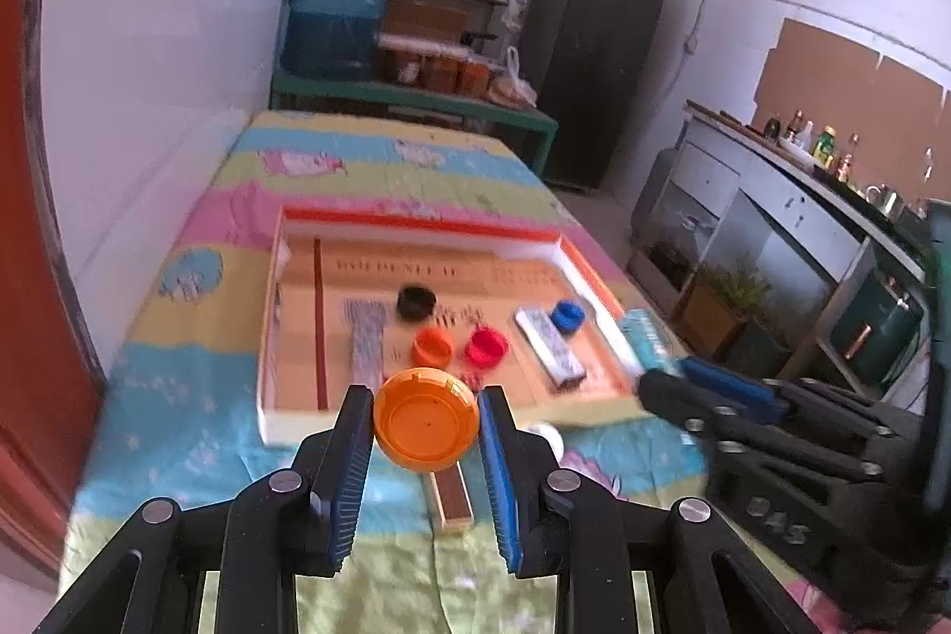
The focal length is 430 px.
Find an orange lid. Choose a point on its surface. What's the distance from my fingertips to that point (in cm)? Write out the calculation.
Where the fingertips would meet: pixel (427, 398), depth ≈ 13.1 cm
Orange lid: pixel (427, 427), depth ≈ 11.7 cm
Ahead = object depth − fingertip depth = 11.7 − 13.1 = -1.4 cm
Right of the fingertips ≈ 0.0 cm
Down from the fingertips ≈ 0.5 cm
Distance = √(ahead² + right² + down²) = √((-1.4)² + 0.0² + 0.5²) = 1.5 cm
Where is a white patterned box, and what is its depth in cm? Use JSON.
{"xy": [551, 346], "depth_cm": 33.4}
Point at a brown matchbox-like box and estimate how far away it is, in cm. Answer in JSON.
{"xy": [453, 497], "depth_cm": 21.1}
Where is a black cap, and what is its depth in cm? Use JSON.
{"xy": [416, 302], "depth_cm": 34.1}
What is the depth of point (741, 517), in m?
0.08
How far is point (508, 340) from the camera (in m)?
0.34
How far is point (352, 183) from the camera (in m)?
0.53
